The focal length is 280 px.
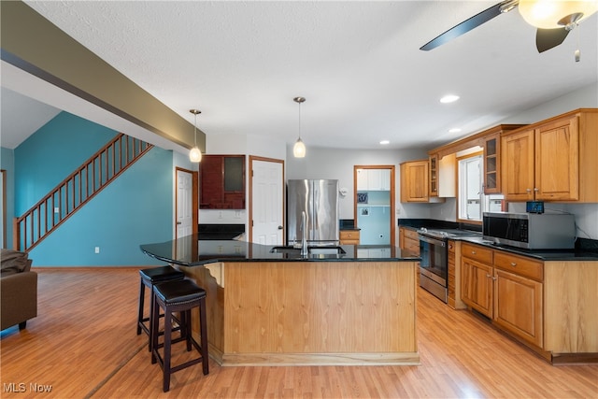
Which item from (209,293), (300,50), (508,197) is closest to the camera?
(300,50)

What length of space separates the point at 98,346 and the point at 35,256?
162 inches

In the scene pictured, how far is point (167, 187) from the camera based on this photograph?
5328mm

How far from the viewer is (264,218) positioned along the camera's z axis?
15.5ft

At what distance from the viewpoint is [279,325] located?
2.35 metres

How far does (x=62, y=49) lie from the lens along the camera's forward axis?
1805mm

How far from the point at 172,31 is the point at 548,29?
203cm

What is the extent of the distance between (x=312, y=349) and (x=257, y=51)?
2.36 meters

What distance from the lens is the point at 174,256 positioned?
2318 mm

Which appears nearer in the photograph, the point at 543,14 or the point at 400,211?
the point at 543,14

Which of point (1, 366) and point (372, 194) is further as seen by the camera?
point (372, 194)

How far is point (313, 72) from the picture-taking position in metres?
2.35

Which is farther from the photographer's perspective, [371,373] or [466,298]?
[466,298]

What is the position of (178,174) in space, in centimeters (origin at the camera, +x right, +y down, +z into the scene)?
(-233, -49, 546)

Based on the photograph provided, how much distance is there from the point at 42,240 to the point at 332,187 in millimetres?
5458

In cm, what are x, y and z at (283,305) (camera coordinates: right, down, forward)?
(-13, 88, 235)

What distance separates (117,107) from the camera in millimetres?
2340

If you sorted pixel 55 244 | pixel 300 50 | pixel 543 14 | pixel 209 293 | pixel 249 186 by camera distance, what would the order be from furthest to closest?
pixel 55 244, pixel 249 186, pixel 209 293, pixel 300 50, pixel 543 14

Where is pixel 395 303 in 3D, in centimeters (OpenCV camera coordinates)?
(80, 86, 234)

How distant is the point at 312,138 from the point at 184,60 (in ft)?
9.55

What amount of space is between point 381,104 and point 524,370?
2.72 m

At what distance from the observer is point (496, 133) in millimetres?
3299

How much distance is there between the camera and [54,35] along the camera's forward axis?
175cm
